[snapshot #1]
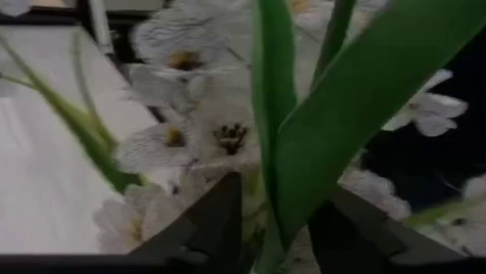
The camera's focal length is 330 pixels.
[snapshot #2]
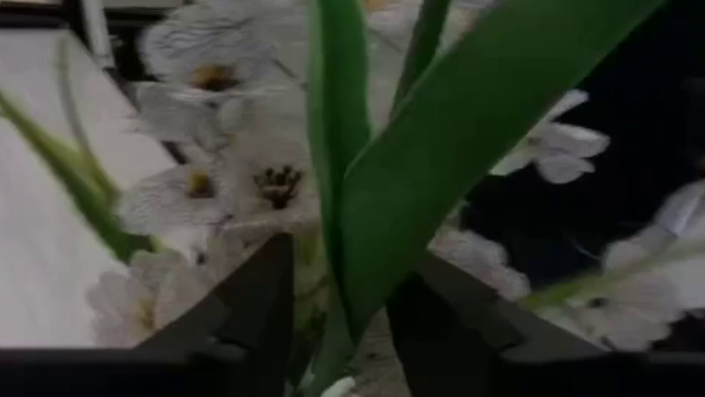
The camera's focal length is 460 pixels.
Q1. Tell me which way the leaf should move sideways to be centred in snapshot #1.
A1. left

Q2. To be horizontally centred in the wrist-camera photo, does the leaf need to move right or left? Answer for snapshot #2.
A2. left

